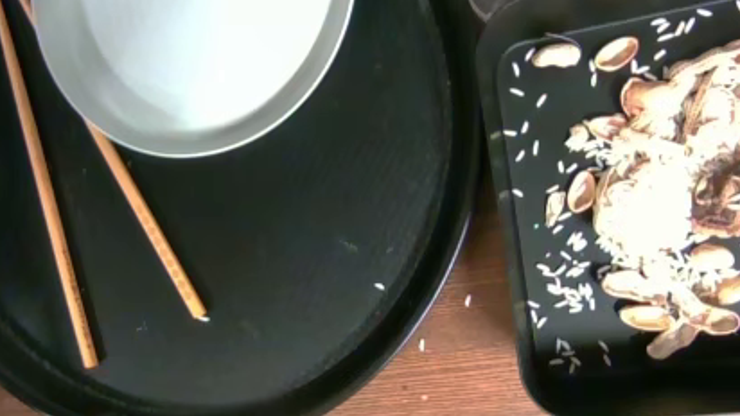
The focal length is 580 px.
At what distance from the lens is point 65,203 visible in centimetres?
34.3

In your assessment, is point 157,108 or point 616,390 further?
point 157,108

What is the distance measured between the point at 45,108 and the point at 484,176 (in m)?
0.262

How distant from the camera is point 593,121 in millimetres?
287

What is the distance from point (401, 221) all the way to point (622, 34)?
0.137 m

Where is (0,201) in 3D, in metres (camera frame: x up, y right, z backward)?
(0.004, -0.232, -0.351)

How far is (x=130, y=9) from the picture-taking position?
330mm

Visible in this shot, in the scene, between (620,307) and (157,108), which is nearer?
(620,307)

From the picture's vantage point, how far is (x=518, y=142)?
0.969 feet

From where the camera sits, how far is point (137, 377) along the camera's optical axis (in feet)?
1.110

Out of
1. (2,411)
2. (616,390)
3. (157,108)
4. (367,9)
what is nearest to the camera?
(616,390)

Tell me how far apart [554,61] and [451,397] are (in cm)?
17.8

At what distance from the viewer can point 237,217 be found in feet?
1.060

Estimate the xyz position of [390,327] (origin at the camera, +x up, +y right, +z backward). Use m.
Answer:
(-0.062, 0.010, -0.300)

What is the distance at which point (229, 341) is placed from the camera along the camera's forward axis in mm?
327

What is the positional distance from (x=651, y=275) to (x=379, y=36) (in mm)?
177

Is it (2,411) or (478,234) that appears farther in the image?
(2,411)

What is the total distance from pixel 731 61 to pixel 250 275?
0.256m

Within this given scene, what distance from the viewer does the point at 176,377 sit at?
334 mm

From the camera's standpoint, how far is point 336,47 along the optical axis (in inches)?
12.02

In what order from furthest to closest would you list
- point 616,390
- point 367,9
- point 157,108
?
point 157,108 → point 367,9 → point 616,390

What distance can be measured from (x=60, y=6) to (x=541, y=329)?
0.315m

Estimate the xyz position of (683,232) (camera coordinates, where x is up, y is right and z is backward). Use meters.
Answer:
(-0.011, 0.144, -0.277)
